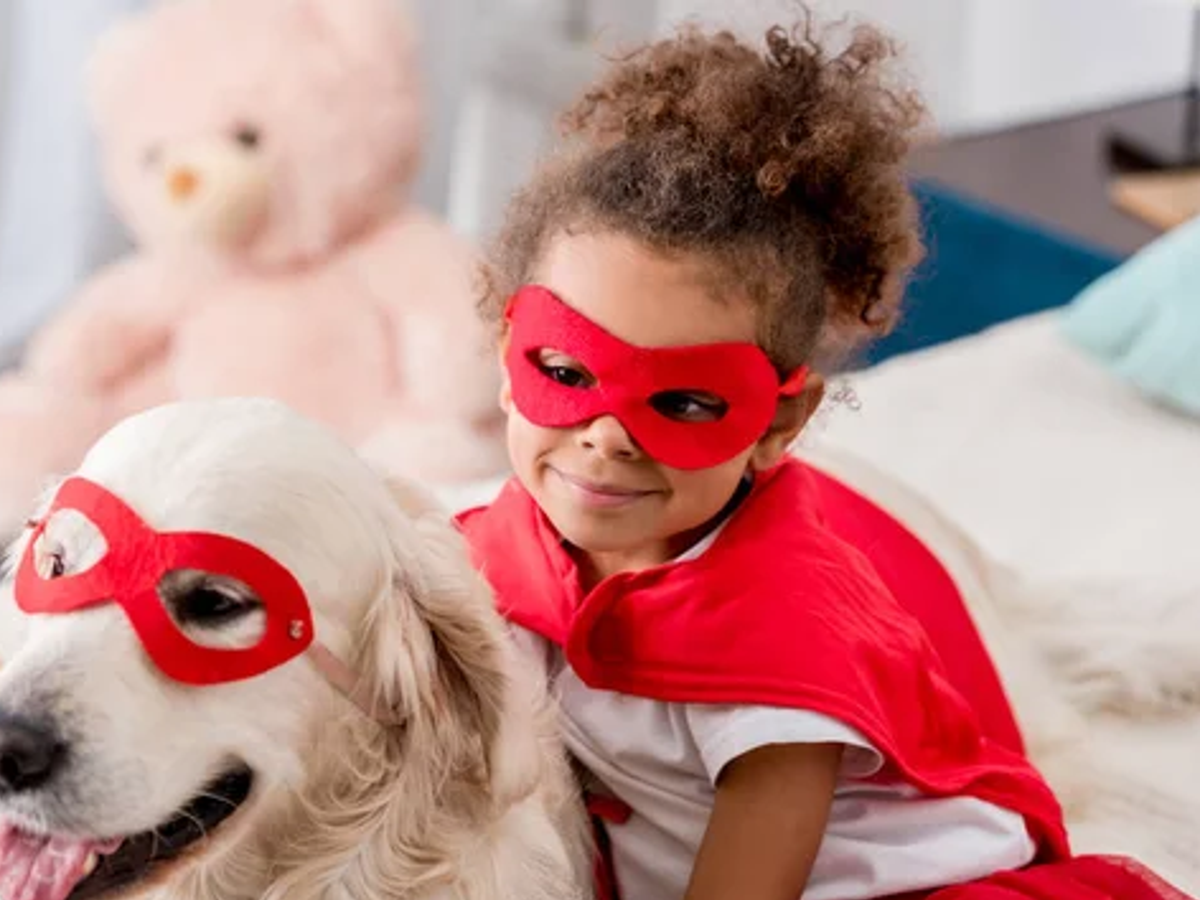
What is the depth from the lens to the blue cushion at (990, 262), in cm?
251.1
